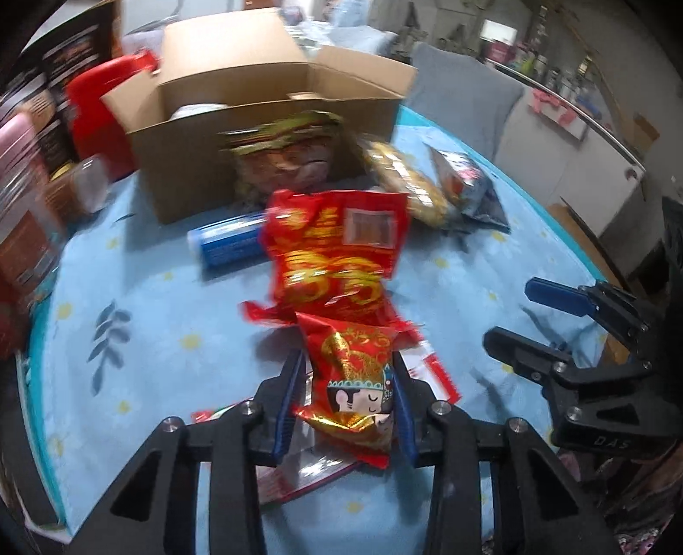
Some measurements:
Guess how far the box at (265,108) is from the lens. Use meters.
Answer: Approximately 0.152 m.
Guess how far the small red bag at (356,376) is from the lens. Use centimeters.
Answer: The depth is 9.2 cm.
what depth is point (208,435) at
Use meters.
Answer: 0.065 m or so.
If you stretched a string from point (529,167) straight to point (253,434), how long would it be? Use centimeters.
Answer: It comes to 180.4 cm.
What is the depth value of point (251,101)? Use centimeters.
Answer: 32.8 cm or so.
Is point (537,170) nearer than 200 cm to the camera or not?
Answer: Yes.
